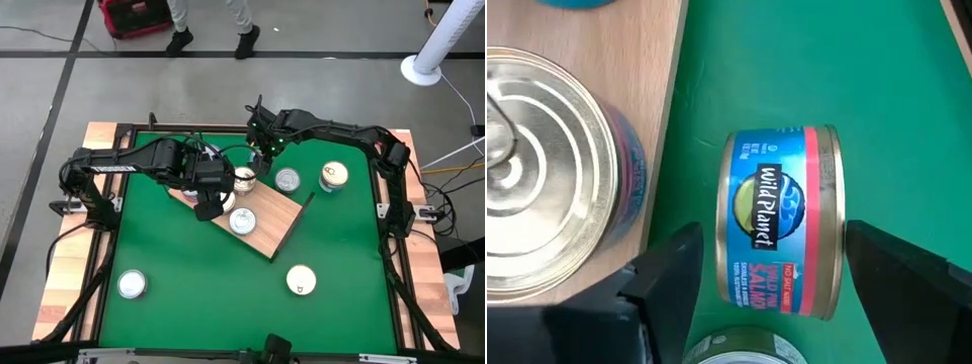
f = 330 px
The lateral shift required before the jaws line up with the upright silver-lidded tin seen at (508,182) is 8.7 cm to the left.
The distance from the camera to the upright silver-lidded tin seen at (508,182) comes out to 10.8 cm.
In the gripper frame, the vertical correction needed to align with the upright silver-lidded tin seen at (508,182) is 1.8 cm up.
